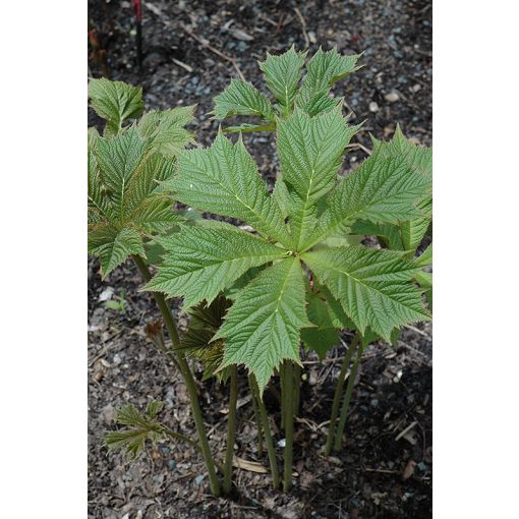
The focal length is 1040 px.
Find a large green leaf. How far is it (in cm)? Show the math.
Position in the image: (132, 180)
Opposite edges: (104, 276), (130, 87)
Span in pixels = sqrt((130 - 104)^2 + (276 - 87)^2) = 191 px
Actual span: about 26.4 cm
Depth = focal length * actual span / span in pixels = 1040 * 26.4 / 191 = 143.7 cm
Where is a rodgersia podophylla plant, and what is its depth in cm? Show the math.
Position in the image: (298, 234)
Opposite edges: (286, 487), (304, 54)
Span in pixels = sqrt((304 - 286)^2 + (487 - 54)^2) = 433 px
Actual span: about 58.3 cm
Depth = focal length * actual span / span in pixels = 1040 * 58.3 / 433 = 140.0 cm
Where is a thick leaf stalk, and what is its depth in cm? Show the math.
Position in the image: (231, 429)
Opposite edges: (226, 494), (235, 365)
Span in pixels = sqrt((235 - 226)^2 + (494 - 365)^2) = 129 px
Actual span: about 20.6 cm
Depth = focal length * actual span / span in pixels = 1040 * 20.6 / 129 = 166.1 cm
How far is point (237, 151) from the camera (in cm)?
140.9
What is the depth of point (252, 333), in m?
1.34
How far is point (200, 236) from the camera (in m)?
1.38
